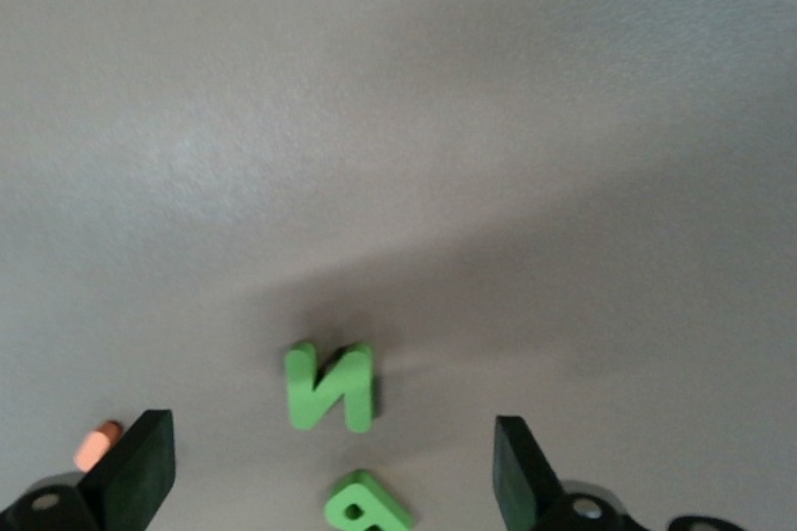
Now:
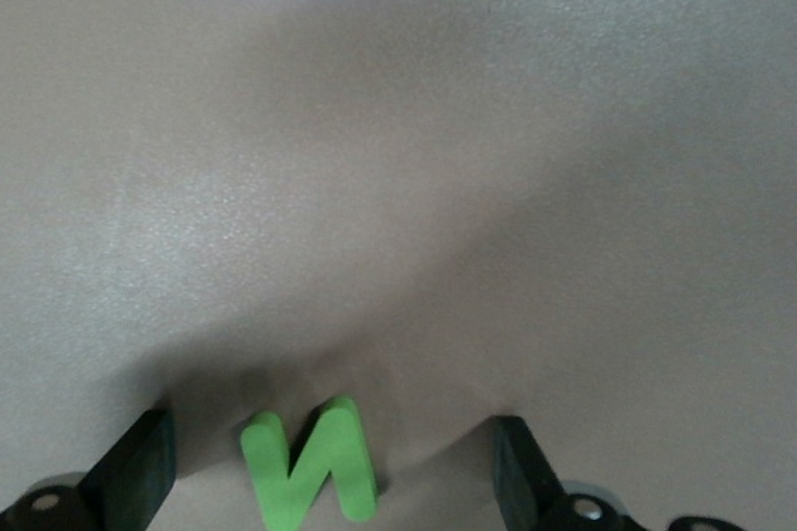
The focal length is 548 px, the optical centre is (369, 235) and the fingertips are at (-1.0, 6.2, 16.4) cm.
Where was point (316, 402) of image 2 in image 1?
[343, 343]
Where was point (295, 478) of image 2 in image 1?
[318, 392]
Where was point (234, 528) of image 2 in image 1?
[266, 417]
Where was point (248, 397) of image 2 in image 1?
[295, 327]
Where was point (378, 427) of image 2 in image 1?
[384, 372]
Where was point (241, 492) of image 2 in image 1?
[277, 393]
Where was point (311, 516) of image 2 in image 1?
[323, 421]
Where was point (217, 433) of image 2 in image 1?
[267, 347]
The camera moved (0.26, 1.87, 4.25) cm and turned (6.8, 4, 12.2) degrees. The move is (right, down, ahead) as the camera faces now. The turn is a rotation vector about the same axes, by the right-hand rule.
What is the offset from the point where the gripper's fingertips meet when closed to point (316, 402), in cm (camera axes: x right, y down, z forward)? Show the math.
Same point in image 1: (343, 343)
Lens distortion: small, but the shift is too small to rely on once the turn is undone
Depth ≈ 14.5 cm
Right of the camera = (x - centre x) × depth / focal length = (316 - 369) × 14.5 / 548 = -1.4 cm
Down from the camera = (y - centre y) × depth / focal length = (402 - 235) × 14.5 / 548 = 4.4 cm
Offset = (right, down, depth) - fingertips = (-1.4, 4.4, 14.5) - (-1.0, 6.2, 16.4) = (-0.4, -1.8, -1.9) cm
Between the fingers? no
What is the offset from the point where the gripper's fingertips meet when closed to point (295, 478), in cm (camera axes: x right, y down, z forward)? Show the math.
Same point in image 1: (318, 392)
Lens distortion: small
With the camera's turn undone = (318, 392) rotated by (-6.8, -4, -12.2) degrees = (320, 478)
Parallax in x = 320 - 295 = 25 px
Pixels from centre = 320 - 369 = -49 px
Depth = (focal length × move right - pixels from centre × move ahead) / parallax = (548 × 0.26 - (-49) × 4.25) / 25 = (142.48 - (-208.25)) / 25 = 350.73 / 25 = 14.0 cm
Right of the camera = (x - centre x) × depth / focal length = (295 - 369) × 14.0 / 548 = -1.9 cm
Down from the camera = (y - centre y) × depth / focal length = (478 - 235) × 14.0 / 548 = 6.2 cm
Offset = (right, down, depth) - fingertips = (-1.9, 6.2, 14.0) - (-1.0, 6.2, 16.4) = (-0.9, 0.0, -2.4) cm
Between the fingers? yes
